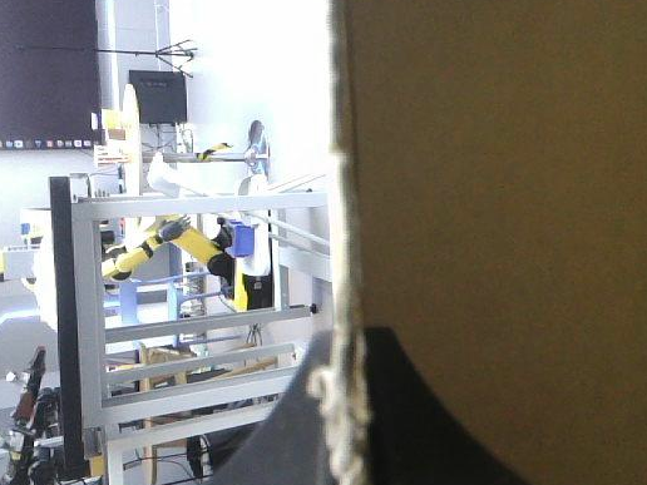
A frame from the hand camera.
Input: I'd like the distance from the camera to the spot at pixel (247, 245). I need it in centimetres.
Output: Around 300.7 cm.
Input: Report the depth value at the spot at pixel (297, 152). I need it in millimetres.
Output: Maybe 2971 mm.
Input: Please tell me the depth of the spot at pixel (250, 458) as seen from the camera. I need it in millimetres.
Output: 78 mm.
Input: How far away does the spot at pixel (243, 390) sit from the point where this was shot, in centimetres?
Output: The spot at pixel (243, 390) sits about 201.4 cm away.
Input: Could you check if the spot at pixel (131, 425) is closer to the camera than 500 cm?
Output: Yes
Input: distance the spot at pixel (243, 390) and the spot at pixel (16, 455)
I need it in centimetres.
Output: Estimated: 66.2 cm.
